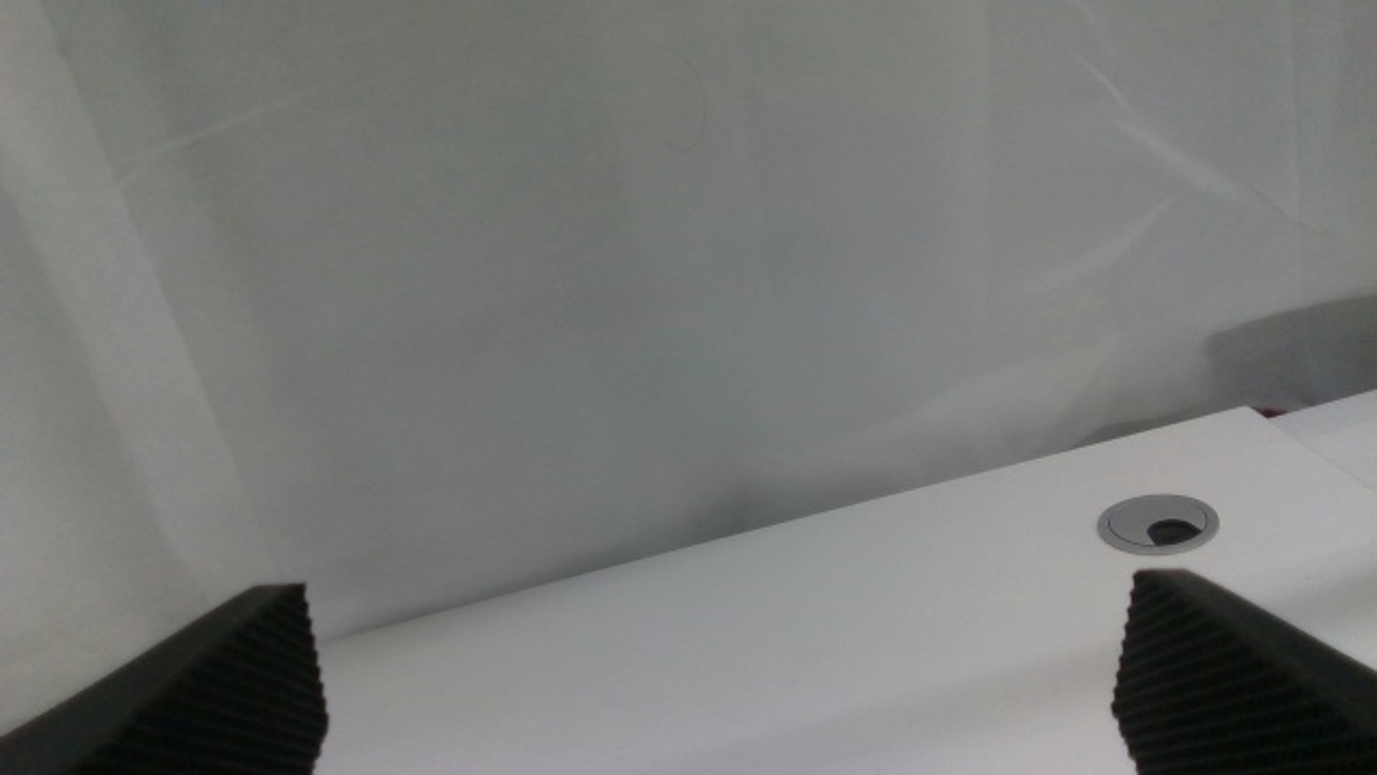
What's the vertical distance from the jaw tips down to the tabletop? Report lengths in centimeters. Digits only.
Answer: 22.0
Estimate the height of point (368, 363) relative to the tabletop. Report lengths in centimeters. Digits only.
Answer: 16.8
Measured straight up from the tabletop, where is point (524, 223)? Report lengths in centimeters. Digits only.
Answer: 22.1
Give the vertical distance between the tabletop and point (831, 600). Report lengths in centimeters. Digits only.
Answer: 0.0
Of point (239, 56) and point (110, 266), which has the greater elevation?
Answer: point (239, 56)
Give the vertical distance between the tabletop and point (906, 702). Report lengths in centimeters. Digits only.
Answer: 0.0
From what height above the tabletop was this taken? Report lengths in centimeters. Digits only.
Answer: 28.9
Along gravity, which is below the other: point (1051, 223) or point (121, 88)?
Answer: point (1051, 223)
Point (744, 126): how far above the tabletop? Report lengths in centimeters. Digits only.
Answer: 23.9
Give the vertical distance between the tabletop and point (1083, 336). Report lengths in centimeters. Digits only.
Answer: 5.3
